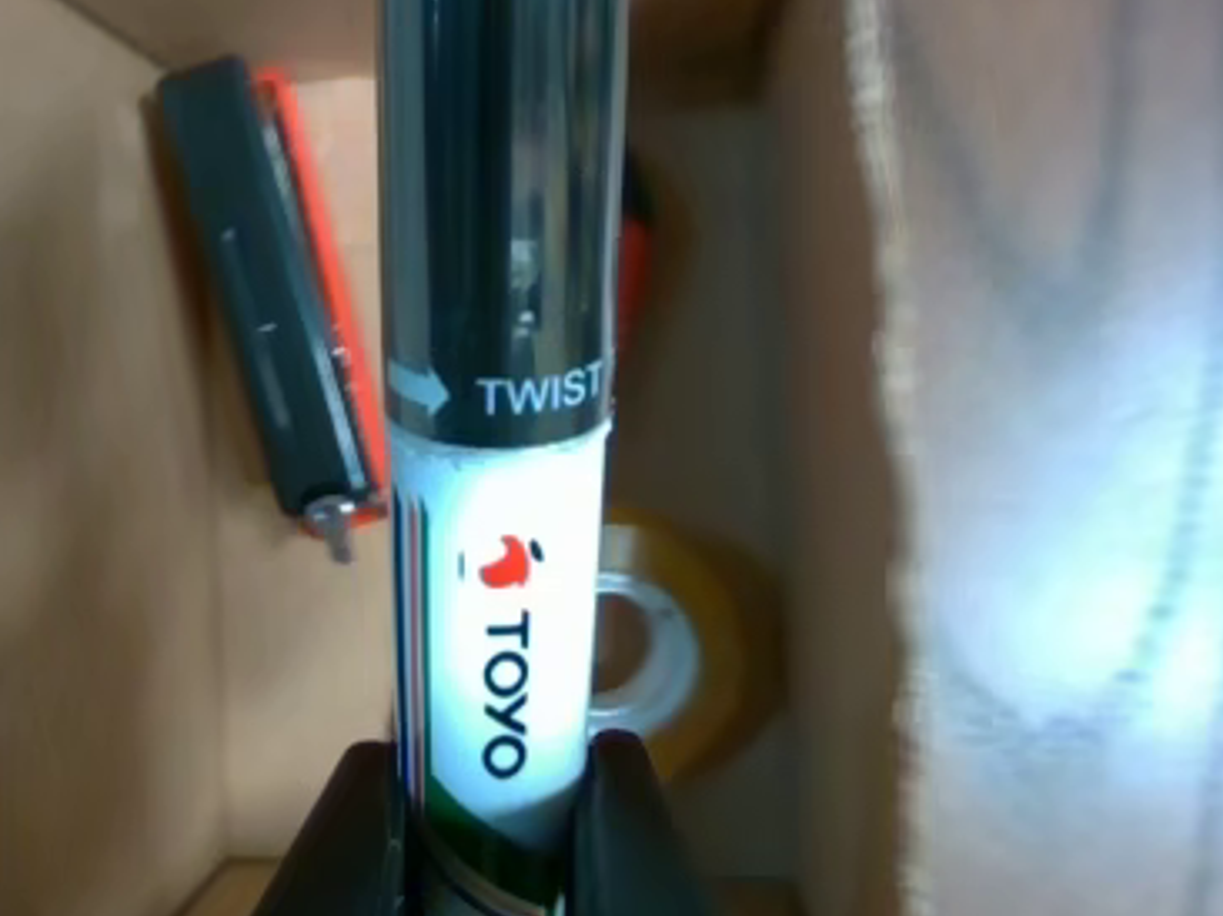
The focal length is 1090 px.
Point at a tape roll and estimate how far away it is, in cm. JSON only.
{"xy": [683, 670], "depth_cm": 23.2}
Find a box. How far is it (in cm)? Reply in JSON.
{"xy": [15, 737], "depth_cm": 18.6}
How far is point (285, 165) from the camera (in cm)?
23.2
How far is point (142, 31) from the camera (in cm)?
21.4
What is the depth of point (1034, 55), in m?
0.234
